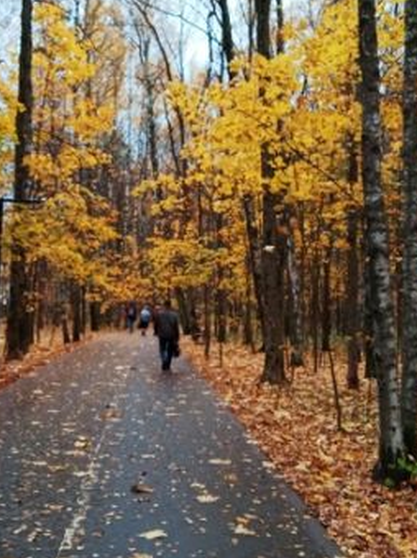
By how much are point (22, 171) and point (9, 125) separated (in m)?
3.28

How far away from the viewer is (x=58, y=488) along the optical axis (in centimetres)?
712

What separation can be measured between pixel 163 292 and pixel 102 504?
33.0 m

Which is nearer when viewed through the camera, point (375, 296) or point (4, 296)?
point (375, 296)

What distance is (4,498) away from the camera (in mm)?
6710

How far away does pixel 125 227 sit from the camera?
5070 cm

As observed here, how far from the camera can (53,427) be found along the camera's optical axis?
399 inches

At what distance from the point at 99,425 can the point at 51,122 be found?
1287 cm

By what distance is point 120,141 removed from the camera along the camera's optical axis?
138 ft

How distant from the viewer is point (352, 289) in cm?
1438

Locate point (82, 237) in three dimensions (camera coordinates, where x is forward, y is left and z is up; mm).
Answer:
(23686, 4246, 1419)

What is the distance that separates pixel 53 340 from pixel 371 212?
24.4m

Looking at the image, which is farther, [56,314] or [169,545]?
[56,314]

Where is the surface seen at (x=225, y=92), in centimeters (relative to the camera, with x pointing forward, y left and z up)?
(1217, -29, 322)

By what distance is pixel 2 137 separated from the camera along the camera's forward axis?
1442cm

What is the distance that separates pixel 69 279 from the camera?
2824 cm

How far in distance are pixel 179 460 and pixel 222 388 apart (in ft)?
22.6

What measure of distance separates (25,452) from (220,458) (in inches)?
92.7

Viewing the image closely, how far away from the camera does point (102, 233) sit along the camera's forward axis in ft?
72.7

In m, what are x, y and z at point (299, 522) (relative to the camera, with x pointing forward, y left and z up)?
(6.51, -0.78, -2.12)

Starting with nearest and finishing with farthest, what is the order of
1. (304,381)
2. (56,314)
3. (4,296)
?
(304,381) < (56,314) < (4,296)

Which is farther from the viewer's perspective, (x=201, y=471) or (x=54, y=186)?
(x=54, y=186)

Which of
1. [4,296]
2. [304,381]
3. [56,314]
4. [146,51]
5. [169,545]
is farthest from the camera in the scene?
[4,296]
